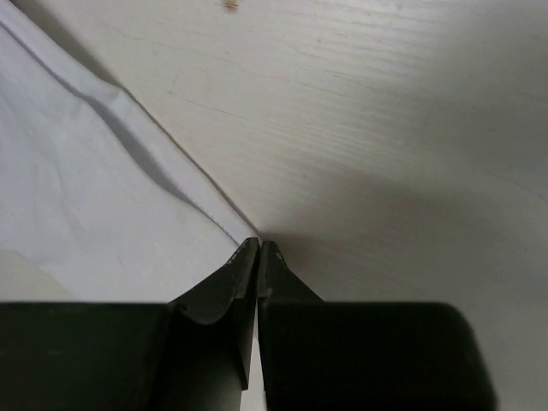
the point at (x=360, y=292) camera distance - 5.5 in.
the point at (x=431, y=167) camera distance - 4.2 in.
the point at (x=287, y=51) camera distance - 4.4 in.
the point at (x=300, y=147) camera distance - 4.9 in.
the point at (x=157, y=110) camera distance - 5.7 in.
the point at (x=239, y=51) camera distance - 4.7 in.
